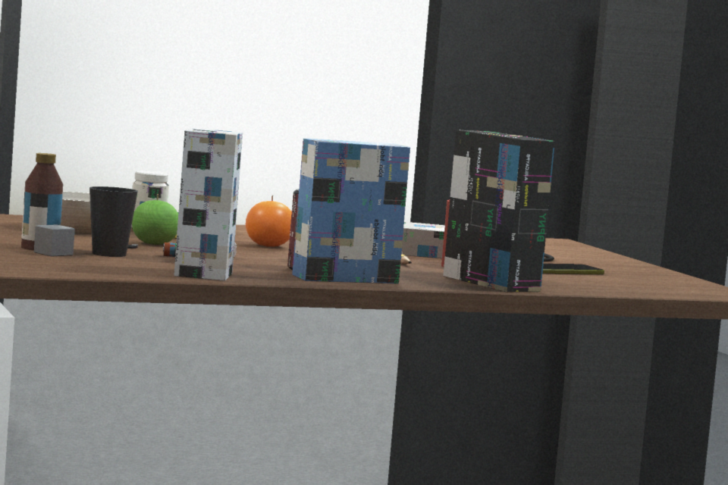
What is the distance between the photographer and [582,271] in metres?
3.10

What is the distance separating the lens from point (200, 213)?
266.3 centimetres

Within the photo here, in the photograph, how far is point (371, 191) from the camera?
275.7 centimetres

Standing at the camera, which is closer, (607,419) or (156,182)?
(156,182)

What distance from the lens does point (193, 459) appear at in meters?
4.93

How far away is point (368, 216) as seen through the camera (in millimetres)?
2761

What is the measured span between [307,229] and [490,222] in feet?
0.95

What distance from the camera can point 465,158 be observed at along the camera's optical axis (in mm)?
2881

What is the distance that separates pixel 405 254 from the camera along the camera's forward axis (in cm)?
315.7

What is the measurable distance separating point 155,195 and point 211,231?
0.53m

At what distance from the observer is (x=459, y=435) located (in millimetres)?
4523

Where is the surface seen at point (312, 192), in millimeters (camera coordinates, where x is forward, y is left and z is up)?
(2724, 74, 73)

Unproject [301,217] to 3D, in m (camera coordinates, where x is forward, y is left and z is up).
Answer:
(2.763, 0.092, 0.037)

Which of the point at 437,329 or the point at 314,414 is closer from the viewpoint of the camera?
the point at 437,329

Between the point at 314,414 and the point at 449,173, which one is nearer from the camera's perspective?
the point at 449,173

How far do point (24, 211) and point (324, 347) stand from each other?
4.04 meters

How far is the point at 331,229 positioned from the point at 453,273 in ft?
0.84
